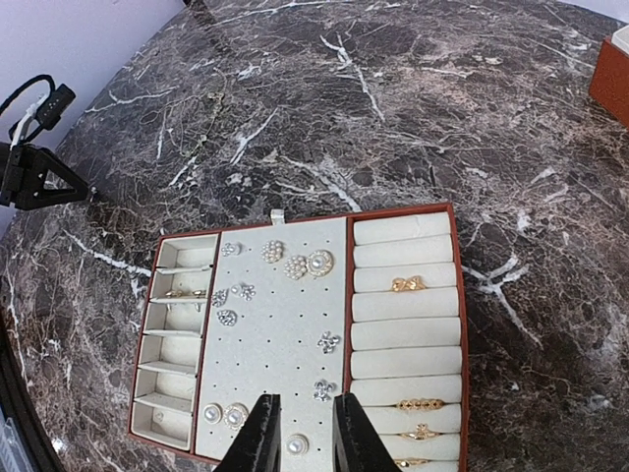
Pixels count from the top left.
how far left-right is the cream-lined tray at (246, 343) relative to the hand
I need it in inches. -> left by 1.4
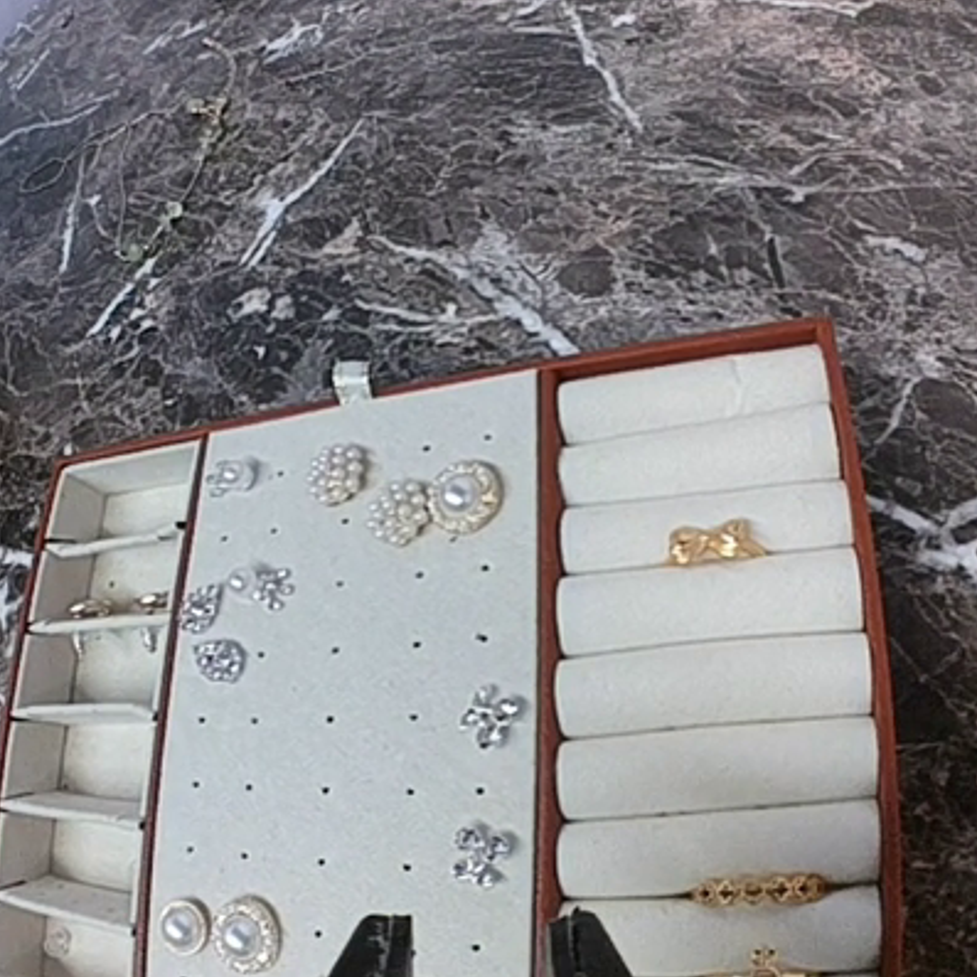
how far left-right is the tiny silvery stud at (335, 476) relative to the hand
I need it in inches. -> left by 1.2
